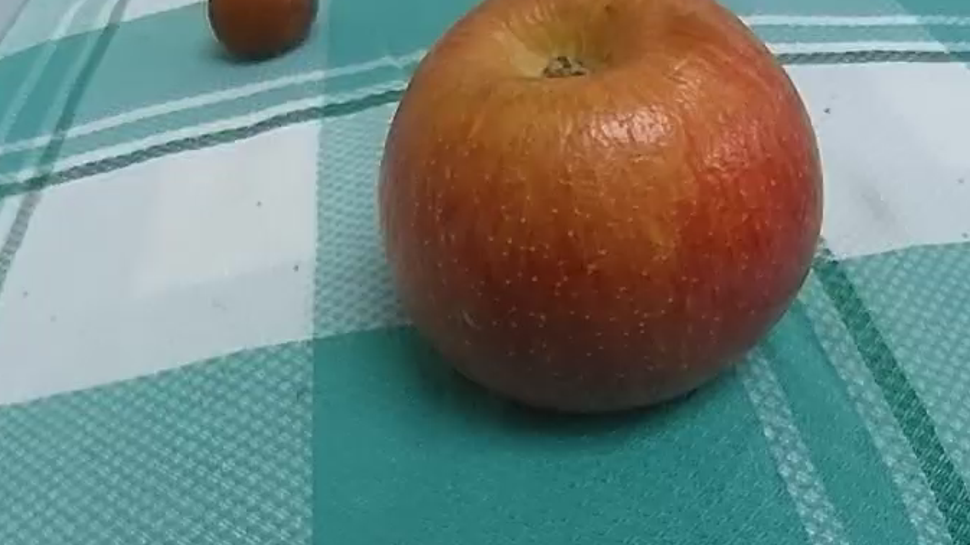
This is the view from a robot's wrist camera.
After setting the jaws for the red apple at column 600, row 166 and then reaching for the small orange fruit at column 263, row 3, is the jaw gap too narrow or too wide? Too wide.
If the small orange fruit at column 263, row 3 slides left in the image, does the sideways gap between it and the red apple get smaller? No.
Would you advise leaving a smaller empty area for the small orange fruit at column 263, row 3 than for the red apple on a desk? Yes.
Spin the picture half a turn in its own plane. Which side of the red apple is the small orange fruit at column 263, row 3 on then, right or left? Right.
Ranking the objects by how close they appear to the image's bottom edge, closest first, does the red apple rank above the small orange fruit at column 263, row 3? Yes.
